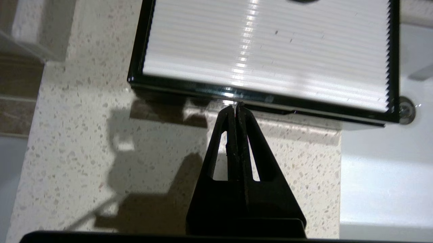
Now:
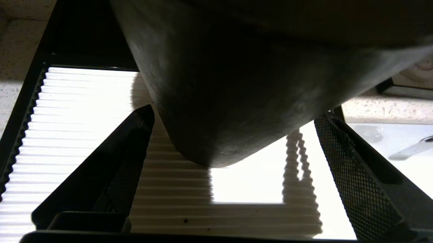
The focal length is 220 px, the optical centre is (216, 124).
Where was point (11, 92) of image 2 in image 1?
out of view
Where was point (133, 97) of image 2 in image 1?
out of view
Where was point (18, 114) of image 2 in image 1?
out of view
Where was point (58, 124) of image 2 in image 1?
out of view
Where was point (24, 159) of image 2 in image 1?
out of view
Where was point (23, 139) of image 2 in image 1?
out of view
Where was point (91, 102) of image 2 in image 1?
out of view
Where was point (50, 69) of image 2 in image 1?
out of view
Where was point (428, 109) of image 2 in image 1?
out of view
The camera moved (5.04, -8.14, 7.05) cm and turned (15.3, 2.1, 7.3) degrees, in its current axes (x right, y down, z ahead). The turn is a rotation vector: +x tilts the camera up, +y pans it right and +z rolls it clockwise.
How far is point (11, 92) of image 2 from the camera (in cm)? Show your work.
In image 1: out of view, so can't triangulate
Estimated depth: about 20.5 cm
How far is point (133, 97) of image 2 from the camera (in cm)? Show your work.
In image 1: out of view, so can't triangulate
Estimated depth: about 14.7 cm
